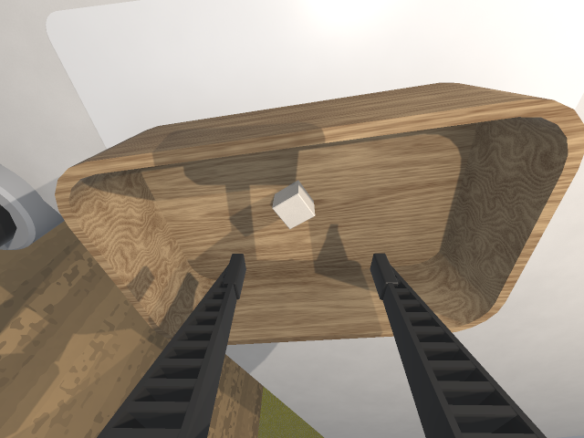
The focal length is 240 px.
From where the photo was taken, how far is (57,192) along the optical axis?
0.427 feet

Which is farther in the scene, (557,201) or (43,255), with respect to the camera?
(43,255)

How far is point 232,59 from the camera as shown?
6.12 inches

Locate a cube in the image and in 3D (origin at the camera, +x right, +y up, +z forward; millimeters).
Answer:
[294,204], at (2, 11, 184)

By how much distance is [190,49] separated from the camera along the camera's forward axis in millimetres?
153

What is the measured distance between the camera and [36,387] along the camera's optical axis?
381 mm

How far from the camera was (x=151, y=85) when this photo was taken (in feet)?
0.541

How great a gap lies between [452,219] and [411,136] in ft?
0.298

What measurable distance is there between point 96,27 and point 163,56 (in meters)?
0.040

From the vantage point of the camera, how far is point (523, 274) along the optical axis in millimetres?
256

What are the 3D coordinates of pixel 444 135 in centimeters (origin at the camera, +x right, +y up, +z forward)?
(11.1, 6.1, 17.5)

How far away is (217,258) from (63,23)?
0.659 feet

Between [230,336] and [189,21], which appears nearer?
[189,21]

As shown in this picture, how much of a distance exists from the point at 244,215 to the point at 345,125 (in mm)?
137

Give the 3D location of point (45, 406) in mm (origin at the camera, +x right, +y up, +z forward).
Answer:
(-391, -297, 382)

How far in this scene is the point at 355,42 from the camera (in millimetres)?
149

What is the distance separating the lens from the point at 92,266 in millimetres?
515

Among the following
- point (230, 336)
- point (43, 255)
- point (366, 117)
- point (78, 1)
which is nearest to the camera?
point (366, 117)

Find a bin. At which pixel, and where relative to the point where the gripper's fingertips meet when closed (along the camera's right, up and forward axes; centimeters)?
(361,192), offset (5.0, 4.6, 6.9)
